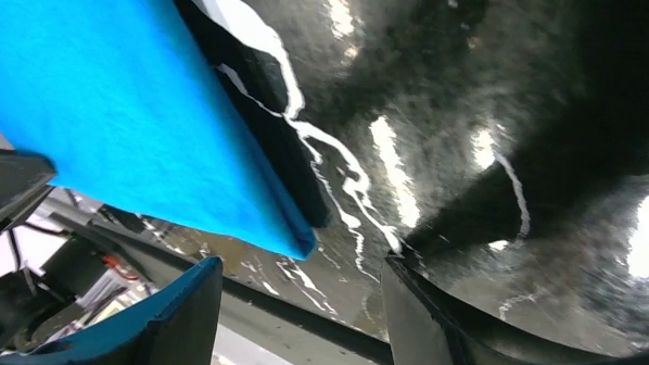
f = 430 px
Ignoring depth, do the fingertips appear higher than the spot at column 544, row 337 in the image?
yes
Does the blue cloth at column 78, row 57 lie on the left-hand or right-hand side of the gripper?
left
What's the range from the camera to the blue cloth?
13.2 cm
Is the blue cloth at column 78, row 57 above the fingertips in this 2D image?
yes
